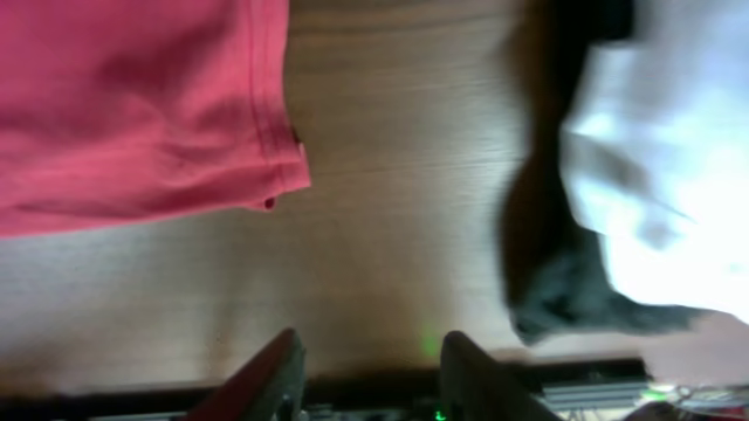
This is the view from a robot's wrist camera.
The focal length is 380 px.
For the TCP to aim directly at the fabric at (146, 136), the required in-plane correction is 11.5 centimeters left and 2.5 centimeters up.
